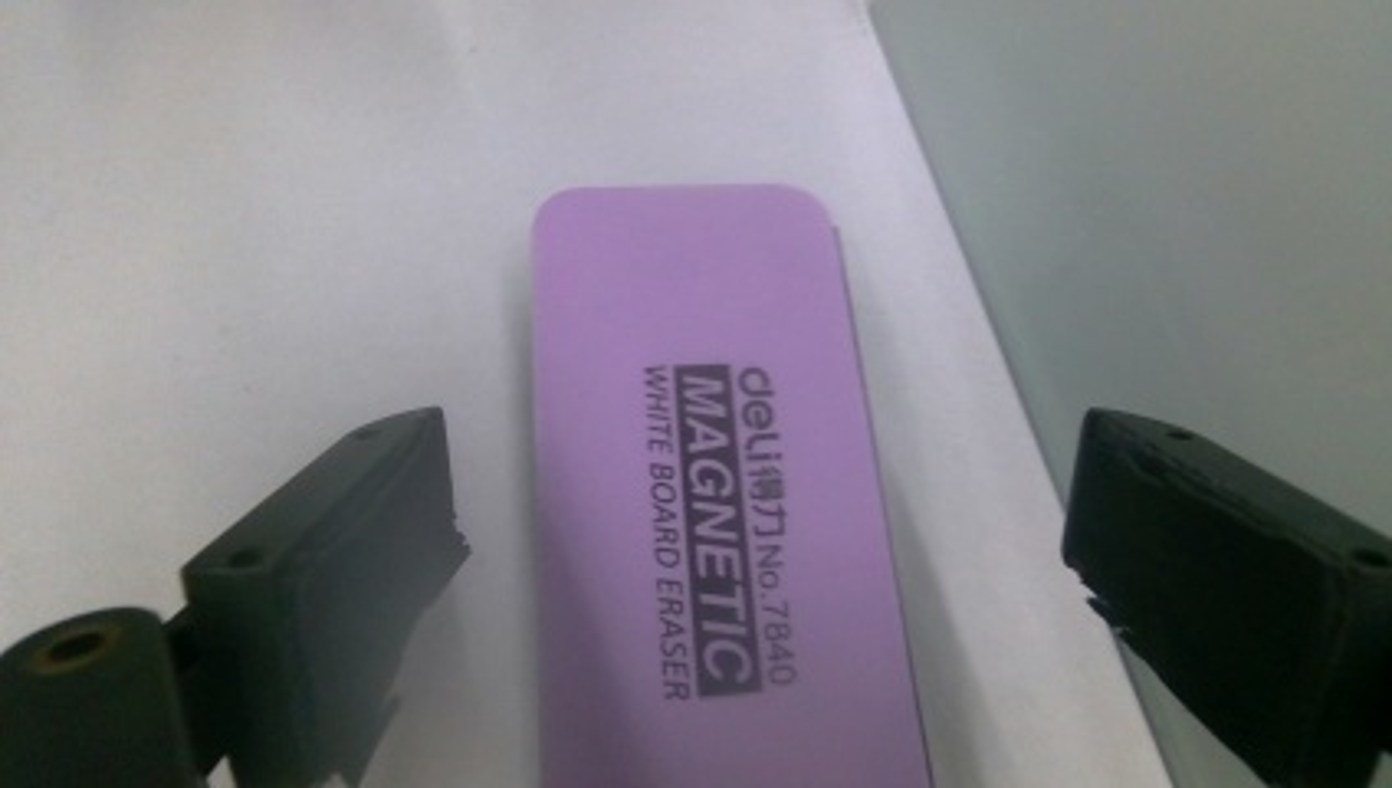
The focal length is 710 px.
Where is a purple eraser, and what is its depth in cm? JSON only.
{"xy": [727, 674], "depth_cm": 9.3}
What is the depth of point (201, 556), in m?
0.061
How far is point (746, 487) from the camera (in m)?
0.101
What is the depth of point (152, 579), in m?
0.115
